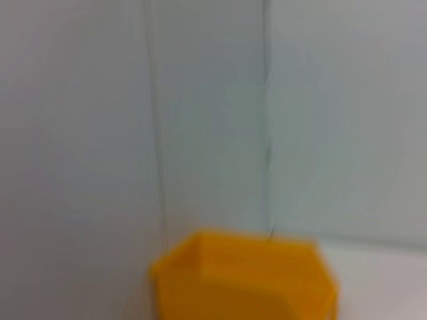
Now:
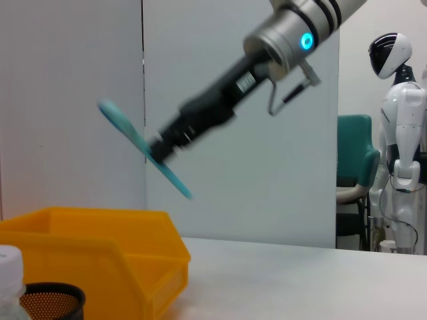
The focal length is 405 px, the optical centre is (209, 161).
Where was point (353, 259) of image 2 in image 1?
out of view
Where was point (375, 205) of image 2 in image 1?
out of view
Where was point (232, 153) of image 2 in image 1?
[380, 130]
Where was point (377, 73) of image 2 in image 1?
out of view
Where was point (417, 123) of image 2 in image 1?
out of view
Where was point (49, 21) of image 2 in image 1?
[206, 22]
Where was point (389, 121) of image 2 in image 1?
out of view
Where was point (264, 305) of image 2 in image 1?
out of view
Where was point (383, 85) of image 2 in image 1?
out of view
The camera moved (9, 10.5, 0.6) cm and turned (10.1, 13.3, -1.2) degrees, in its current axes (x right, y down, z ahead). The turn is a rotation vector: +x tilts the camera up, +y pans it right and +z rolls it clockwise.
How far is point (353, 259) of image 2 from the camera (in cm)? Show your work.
Match in image 1: out of view, so can't triangulate
Estimated depth ≈ 71.5 cm
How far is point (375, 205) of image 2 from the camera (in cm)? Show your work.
Match in image 1: out of view, so can't triangulate
Estimated depth ≈ 229.0 cm
